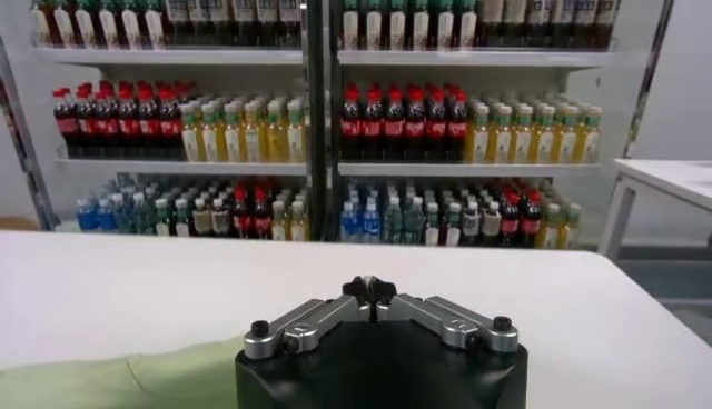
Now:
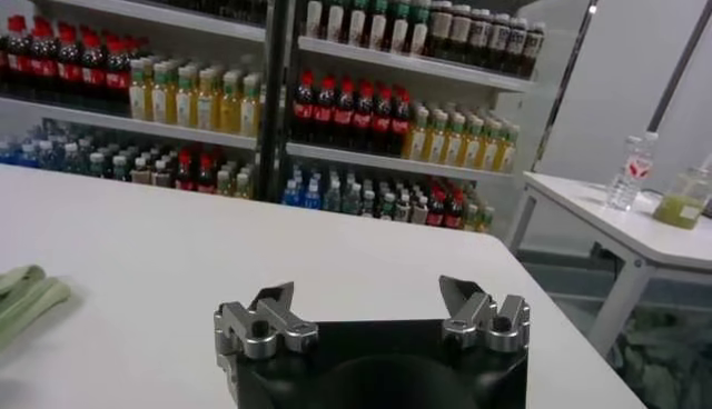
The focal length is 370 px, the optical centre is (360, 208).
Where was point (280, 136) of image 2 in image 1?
[330, 154]
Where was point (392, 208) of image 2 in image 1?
[459, 219]
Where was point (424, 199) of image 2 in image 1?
[495, 205]
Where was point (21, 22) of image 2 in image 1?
[88, 88]
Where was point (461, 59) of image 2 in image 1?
[519, 43]
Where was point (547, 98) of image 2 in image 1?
[635, 67]
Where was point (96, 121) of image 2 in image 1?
[157, 169]
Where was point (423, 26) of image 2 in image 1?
[471, 14]
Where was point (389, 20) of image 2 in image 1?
[433, 15]
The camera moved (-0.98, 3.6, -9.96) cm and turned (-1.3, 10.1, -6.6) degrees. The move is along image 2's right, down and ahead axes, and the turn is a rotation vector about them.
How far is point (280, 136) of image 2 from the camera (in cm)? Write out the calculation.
Match in image 1: (330, 154)
Lens distortion: small
Corrected for the turn = (330, 154) rotated by (1.3, -10.1, 6.6) degrees = (270, 137)
Disparity in x = 270 - 280 = -10 px
Pixels from centre = 270 - 360 = -90 px
Depth = (focal length * move right - pixels from centre * move ahead) / disparity = (370 * (-0.98) - (-90) * (-9.96)) / (-10) = (-362.6 - 896.4) / (-10) = -1259 / (-10) = 125.9 cm
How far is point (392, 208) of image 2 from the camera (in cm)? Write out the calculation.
Match in image 1: (459, 219)
Lens distortion: small
Corrected for the turn = (459, 219) rotated by (1.3, -10.1, 6.6) degrees = (390, 218)
Disparity in y = 218 - 208 = 10 px
Pixels from centre = 218 - 208 = 10 px
Depth = (focal length * move down - pixels from centre * move ahead) / disparity = (370 * 3.6 - 10 * (-9.96)) / 10 = (1332 - (-99.6)) / 10 = 1431.6 / 10 = 143.2 cm
